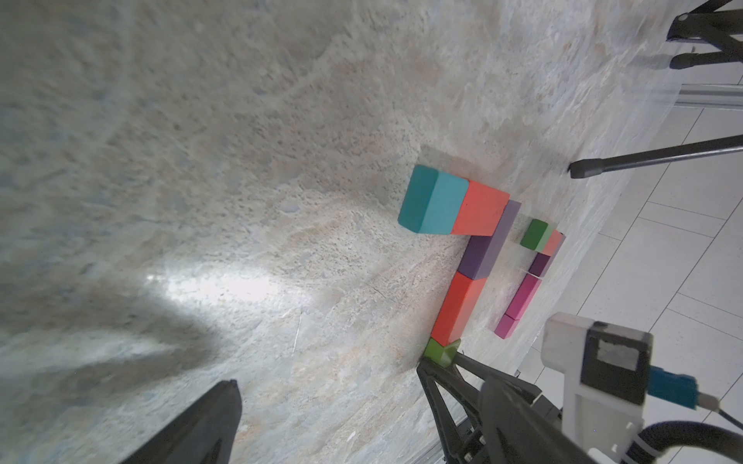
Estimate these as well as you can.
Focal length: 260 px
is the green block at (440, 353) left of the jaws
Return a boolean. false
To line the tool tip up with the red square at (480, 208), do you move up or down in the image? Going by the hand-eye camera, the hand must shift toward the red square at (480, 208) up.
Estimate the distance between the camera and the purple block at (483, 251). From the look of it, the purple block at (483, 251) is 0.189 meters from the camera.
teleop check: sideways distance from claw to the teal block at (434, 207)? The off-center distance of the teal block at (434, 207) from the gripper centerline is 0.036 meters to the right.
how far to the long red block at (458, 309) from the fingertips The gap between the jaw tips and the long red block at (458, 309) is about 0.134 meters.
Up or down, in the image from the gripper's camera, to point the fingers at the teal block at (434, 207)? In my own camera frame, to point at the teal block at (434, 207) I have to go up.
Which way should the end effector shift to line up with the purple block at (483, 251), left or right? From the hand's current position, the purple block at (483, 251) is to the right.
